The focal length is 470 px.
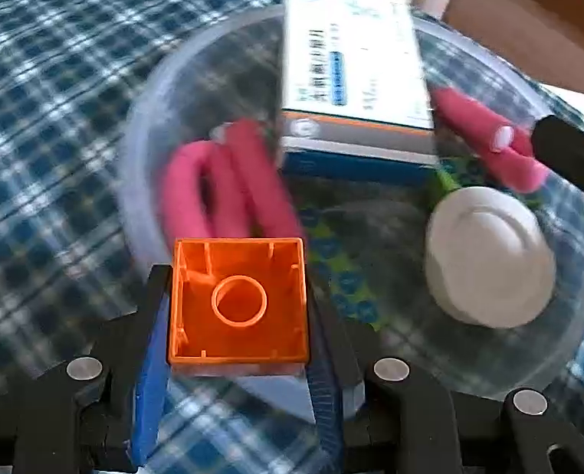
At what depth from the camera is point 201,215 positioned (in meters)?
0.177

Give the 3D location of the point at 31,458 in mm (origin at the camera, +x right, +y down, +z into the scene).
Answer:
(-36, 35, 57)

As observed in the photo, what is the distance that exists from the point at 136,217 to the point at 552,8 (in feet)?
8.558

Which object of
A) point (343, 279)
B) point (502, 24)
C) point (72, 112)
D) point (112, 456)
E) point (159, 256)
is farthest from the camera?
point (502, 24)

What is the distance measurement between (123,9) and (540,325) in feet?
0.973

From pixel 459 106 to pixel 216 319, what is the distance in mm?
162

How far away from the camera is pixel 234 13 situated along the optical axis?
0.271 metres

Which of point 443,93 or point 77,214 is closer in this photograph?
point 77,214

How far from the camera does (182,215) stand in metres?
0.173

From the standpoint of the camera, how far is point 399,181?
19.0 centimetres

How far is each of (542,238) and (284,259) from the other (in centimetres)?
14.1

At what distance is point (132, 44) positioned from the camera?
0.242 meters

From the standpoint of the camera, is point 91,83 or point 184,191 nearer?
point 184,191

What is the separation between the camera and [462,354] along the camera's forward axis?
0.618 ft

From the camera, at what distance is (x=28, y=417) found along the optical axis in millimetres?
64

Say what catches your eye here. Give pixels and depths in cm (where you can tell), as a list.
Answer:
- clear plastic bowl (135, 127)
- white round lid (490, 258): 18.8 cm
- orange toy brick (239, 302): 11.2 cm

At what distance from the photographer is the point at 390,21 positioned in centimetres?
20.2

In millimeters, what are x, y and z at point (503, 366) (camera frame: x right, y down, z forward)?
(92, 59, 187)
